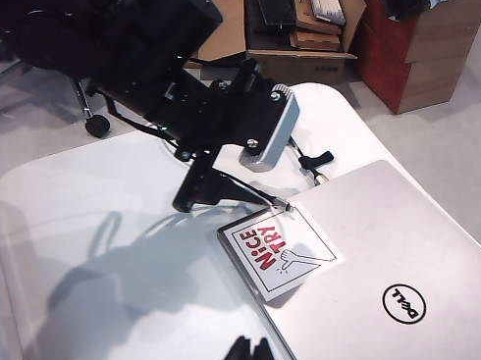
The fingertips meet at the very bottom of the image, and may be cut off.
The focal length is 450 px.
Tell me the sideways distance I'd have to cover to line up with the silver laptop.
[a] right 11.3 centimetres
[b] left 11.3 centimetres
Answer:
[a]
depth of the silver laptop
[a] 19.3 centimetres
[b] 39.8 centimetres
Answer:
[b]
